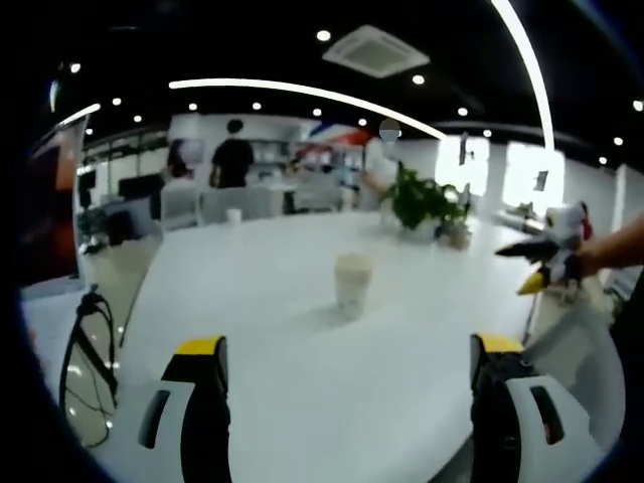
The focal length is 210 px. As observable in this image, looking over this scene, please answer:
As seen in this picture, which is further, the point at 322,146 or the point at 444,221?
the point at 322,146

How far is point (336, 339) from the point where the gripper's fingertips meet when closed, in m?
0.248

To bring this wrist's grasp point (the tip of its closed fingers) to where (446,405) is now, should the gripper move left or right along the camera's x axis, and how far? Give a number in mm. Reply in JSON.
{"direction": "right", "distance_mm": 145}

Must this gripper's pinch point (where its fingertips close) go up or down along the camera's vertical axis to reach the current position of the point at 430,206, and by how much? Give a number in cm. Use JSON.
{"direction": "up", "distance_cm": 21.6}

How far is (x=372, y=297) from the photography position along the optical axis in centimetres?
48.4

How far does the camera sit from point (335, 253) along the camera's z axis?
0.731m

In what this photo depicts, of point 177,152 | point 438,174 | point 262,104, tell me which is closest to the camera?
point 177,152

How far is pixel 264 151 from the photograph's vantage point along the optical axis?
4.534 m

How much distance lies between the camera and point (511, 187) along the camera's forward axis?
13.064 ft

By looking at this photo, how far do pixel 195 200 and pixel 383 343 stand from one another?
2.120m

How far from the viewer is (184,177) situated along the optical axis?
5.780ft

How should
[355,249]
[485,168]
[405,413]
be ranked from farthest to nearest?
[485,168], [355,249], [405,413]

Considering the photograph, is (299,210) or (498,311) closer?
(498,311)

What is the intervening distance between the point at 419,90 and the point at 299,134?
3.192 m

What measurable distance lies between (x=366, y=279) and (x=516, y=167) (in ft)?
19.035

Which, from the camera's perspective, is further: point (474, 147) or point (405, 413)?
point (474, 147)

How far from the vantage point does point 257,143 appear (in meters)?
4.381

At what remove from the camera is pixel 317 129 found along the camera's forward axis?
520.0 centimetres

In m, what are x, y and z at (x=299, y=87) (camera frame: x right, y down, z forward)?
(-0.770, -2.762, 2.901)

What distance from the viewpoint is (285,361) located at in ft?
0.940

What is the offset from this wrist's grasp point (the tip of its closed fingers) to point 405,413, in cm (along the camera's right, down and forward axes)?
(8.2, 16.6, 8.5)

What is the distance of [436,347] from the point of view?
12.95 inches

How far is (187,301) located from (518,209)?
184.91 inches

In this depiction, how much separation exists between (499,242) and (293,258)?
1.199 metres

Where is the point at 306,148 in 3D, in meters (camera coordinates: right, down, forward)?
(-0.981, -2.576, 5.155)

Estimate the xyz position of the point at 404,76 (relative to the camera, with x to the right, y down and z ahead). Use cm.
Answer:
(103.1, -291.1, 272.0)

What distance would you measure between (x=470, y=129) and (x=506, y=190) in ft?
6.319
